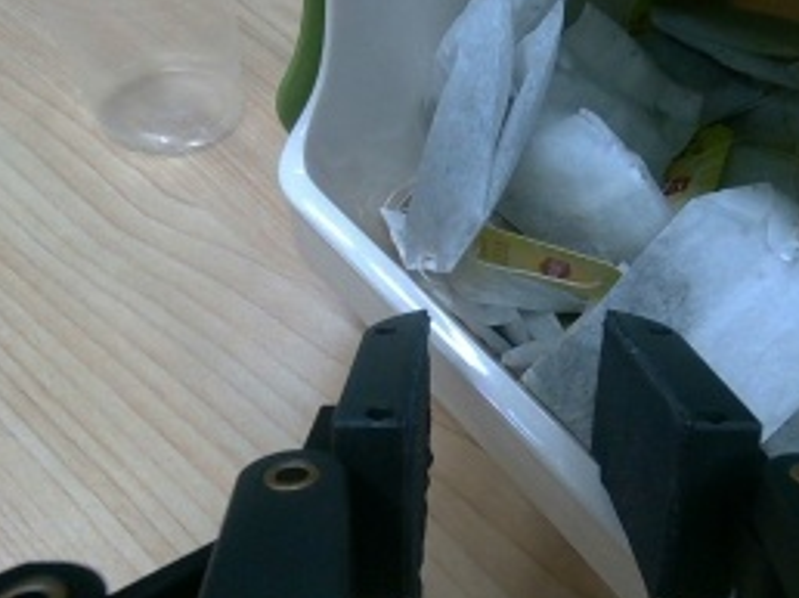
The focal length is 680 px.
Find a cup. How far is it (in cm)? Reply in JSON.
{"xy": [140, 23], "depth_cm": 17.9}
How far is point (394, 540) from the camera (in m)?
0.074
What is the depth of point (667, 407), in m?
0.075
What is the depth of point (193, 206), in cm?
20.9
